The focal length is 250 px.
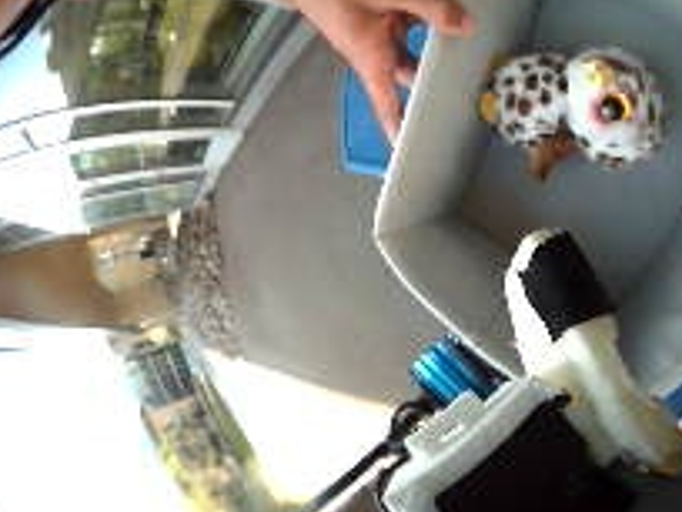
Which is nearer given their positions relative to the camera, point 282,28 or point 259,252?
point 282,28

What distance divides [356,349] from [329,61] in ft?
6.87

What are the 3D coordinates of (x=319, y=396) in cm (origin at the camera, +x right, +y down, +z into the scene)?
(-24.7, 153.2, 259.0)

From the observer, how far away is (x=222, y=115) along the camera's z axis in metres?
2.33

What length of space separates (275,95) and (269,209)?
42.48 inches

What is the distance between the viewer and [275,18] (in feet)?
4.20

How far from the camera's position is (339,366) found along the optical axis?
216.3 cm

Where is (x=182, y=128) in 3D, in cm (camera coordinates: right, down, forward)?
(-161.5, -126.2, 215.9)

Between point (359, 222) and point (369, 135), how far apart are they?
834mm

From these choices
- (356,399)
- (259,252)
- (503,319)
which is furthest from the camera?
(259,252)

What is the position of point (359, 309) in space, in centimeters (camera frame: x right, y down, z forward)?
(12.8, 38.0, 179.1)

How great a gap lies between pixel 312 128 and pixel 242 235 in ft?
6.37

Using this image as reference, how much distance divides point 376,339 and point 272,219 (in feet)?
4.98

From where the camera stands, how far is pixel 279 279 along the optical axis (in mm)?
2650

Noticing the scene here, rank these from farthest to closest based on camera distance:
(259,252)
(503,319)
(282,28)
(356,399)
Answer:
(259,252) > (356,399) > (282,28) > (503,319)

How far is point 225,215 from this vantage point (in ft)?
11.87

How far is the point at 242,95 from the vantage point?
6.478ft

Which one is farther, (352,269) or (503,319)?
(352,269)

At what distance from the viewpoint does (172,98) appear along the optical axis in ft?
5.76

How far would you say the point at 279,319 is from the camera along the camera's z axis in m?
2.90

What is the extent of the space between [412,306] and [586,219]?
1.31 metres

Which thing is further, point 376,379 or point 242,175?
point 242,175

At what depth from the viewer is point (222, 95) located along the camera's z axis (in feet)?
6.59
